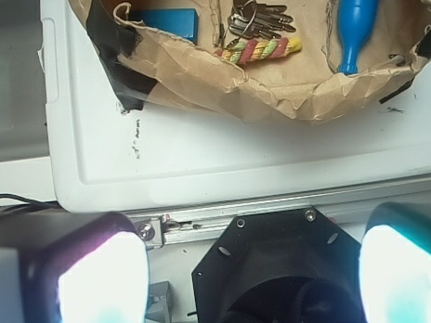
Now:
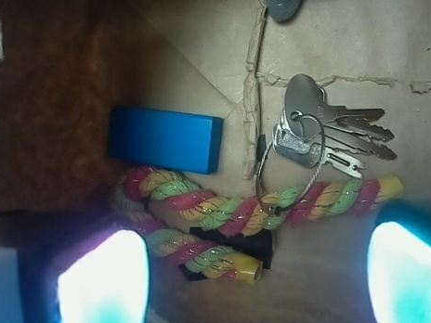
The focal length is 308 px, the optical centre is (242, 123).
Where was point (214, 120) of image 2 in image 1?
[195, 11]
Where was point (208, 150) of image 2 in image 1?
[193, 26]
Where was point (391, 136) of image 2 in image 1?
[291, 19]
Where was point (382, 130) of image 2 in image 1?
[286, 16]
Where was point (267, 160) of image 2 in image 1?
[225, 37]
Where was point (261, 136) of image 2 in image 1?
[221, 24]
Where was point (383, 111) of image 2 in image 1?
[286, 6]
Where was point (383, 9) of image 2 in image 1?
out of view
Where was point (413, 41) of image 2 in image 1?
out of view
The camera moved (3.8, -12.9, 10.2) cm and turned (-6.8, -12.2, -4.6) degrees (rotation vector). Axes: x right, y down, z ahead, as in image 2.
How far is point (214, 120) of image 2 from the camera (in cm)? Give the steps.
Match in image 1: (195, 11)
Lens distortion: small
Corrected for the turn = (195, 11) rotated by (6.8, 12.2, 4.6) degrees = (271, -33)
Shift in y = -33 - 120 = -153 px
Pixels from centre = -33 - 123 = -156 px
Depth = (focal length · move down - pixels from centre · move ahead) / shift = (308 · (-12.9) - (-156) · 10.2) / (-153) = (-3973.2 - (-1591.2)) / (-153) = -2382 / (-153) = 15.6 cm
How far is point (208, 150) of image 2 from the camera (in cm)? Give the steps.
Match in image 1: (193, 26)
Lens distortion: small
Corrected for the turn = (193, 26) rotated by (6.8, 12.2, 4.6) degrees = (268, -16)
Shift in y = -16 - 150 = -166 px
Pixels from centre = -16 - 123 = -139 px
Depth = (focal length · move down - pixels from centre · move ahead) / shift = (308 · (-12.9) - (-139) · 10.2) / (-166) = (-3973.2 - (-1417.8)) / (-166) = -2555.4 / (-166) = 15.4 cm
